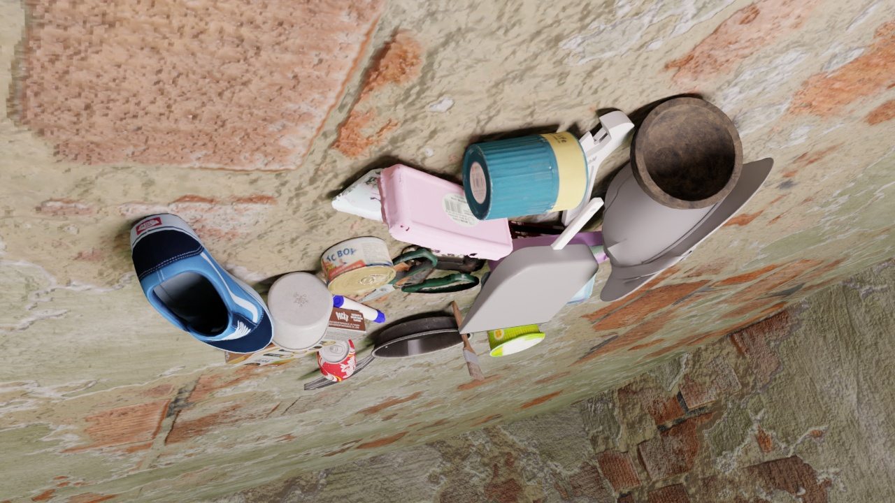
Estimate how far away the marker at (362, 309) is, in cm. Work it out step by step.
Edges: (332, 299), (385, 319)
Physical size across the view ~ 8.6 cm
Size in pixels = sqrt((385 - 332)**2 + (319 - 299)**2) = 57 px
Focal length ~ 640 px
Depth = focal length * physical size / size in pixels = 640 * 8.6 / 57 = 96.6 cm
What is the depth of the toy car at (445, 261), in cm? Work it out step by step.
Edges: (401, 253), (482, 267)
Physical size across the view ~ 11.0 cm
Size in pixels = sqrt((482 - 401)**2 + (267 - 253)**2) = 82 px
Depth = focal length * physical size / size in pixels = 640 * 11.0 / 82 = 85.9 cm
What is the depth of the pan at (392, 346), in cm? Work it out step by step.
Edges: (304, 385), (461, 335)
Physical size across the view ~ 30.5 cm
Size in pixels = sqrt((461 - 304)**2 + (385 - 335)**2) = 165 px
Depth = focal length * physical size / size in pixels = 640 * 30.5 / 165 = 118.3 cm
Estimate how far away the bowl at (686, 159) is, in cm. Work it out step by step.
Edges: (630, 152), (742, 152)
Physical size across the view ~ 12.4 cm
Size in pixels = 742 - 630 = 112 px
Depth = focal length * physical size / size in pixels = 640 * 12.4 / 112 = 70.9 cm
